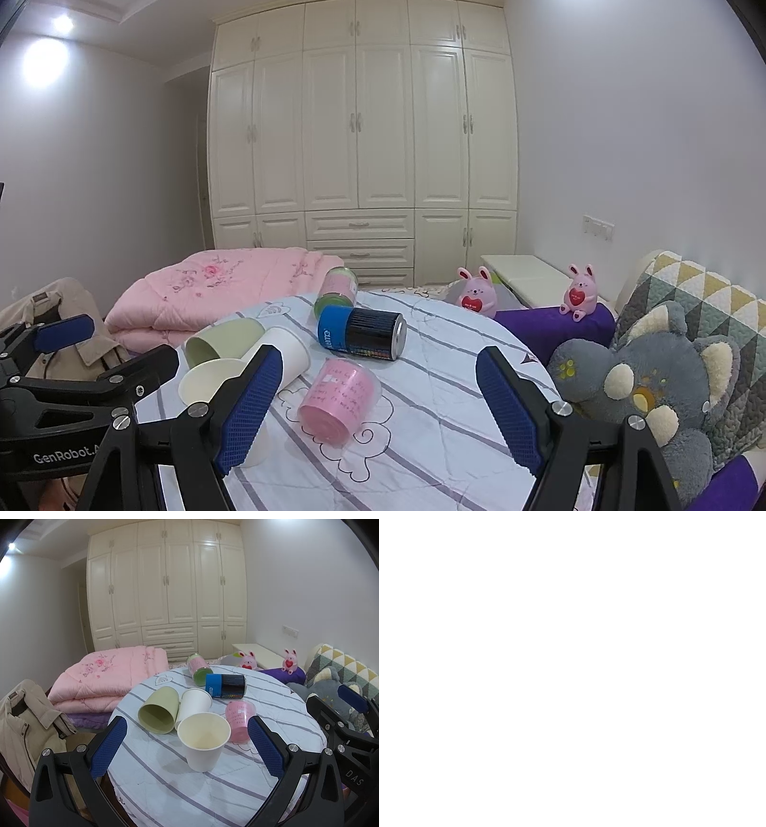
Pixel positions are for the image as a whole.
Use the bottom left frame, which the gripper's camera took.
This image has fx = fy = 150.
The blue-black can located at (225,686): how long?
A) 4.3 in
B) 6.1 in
A
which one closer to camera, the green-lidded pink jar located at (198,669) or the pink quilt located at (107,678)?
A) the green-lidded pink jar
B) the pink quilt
A
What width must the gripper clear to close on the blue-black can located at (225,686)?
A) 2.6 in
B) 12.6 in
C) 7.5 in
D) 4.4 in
A
